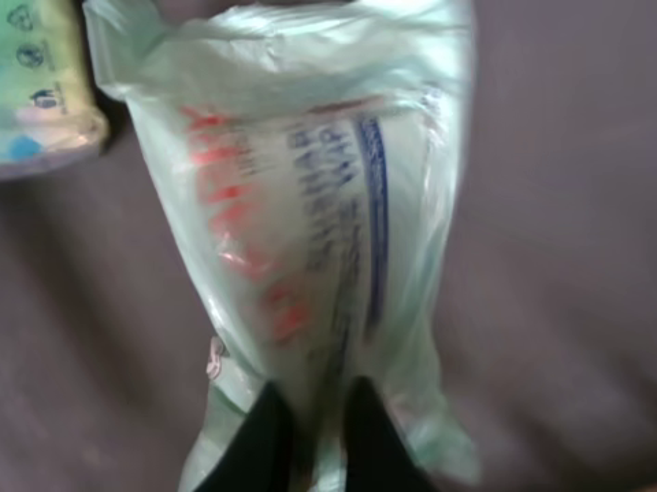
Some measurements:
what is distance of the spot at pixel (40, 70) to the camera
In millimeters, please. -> 81
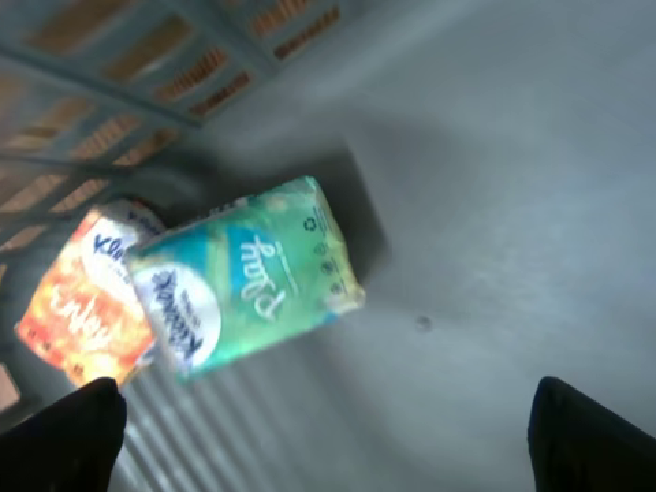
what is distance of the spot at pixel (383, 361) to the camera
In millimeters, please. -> 192
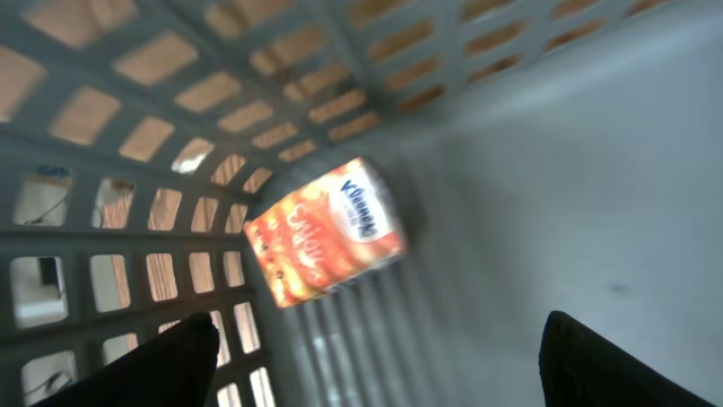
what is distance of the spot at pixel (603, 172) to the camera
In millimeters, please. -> 179
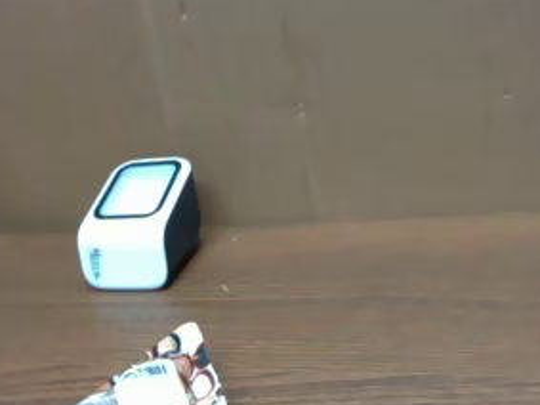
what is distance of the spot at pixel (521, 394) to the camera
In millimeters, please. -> 359
